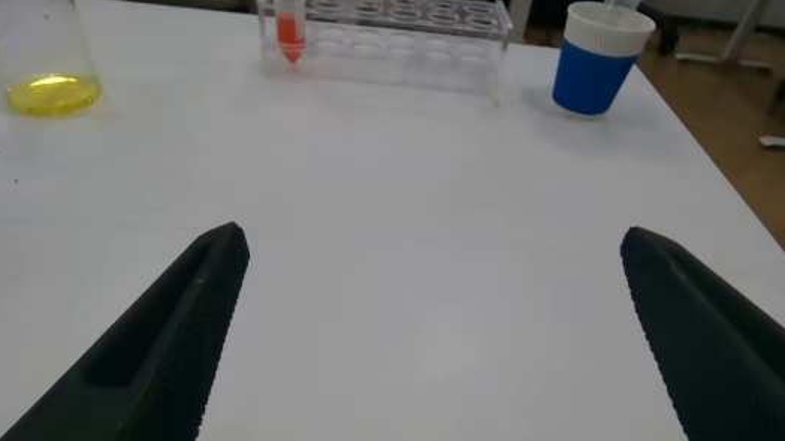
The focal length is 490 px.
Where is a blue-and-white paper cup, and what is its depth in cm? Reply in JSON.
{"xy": [603, 45], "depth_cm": 43.0}
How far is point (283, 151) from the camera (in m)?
0.396
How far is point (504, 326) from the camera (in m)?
0.286
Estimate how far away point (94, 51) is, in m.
0.498
